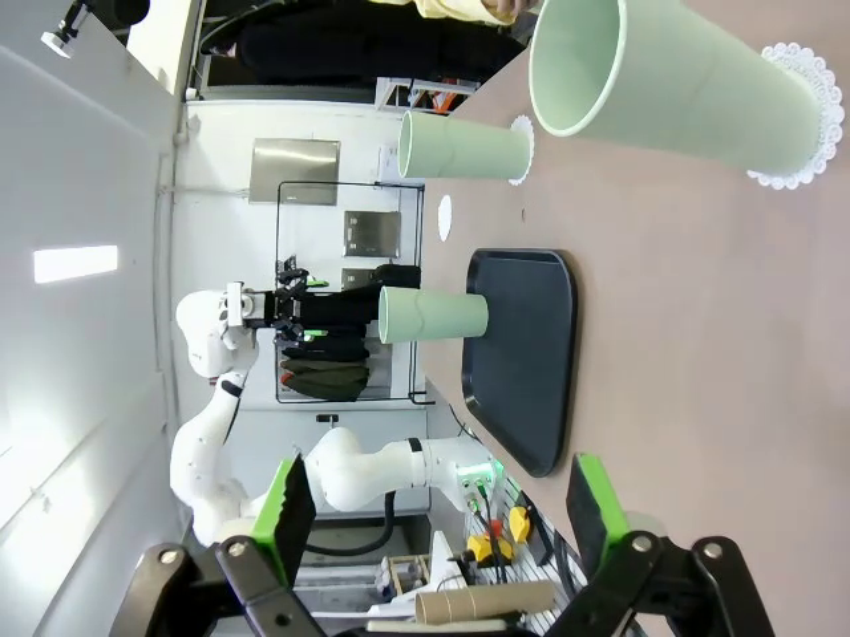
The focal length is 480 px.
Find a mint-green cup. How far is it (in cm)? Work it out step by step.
Location: (412, 315)
Edges: (433, 291), (433, 339)
Apparent size = 339 - 291 = 48 px
Actual size ~ 7.1 cm
Depth = focal length * actual size / apparent size = 480 * 7.1 / 48 = 71.0 cm
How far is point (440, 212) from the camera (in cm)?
101.1
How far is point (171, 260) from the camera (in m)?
3.880
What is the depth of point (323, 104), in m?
3.985
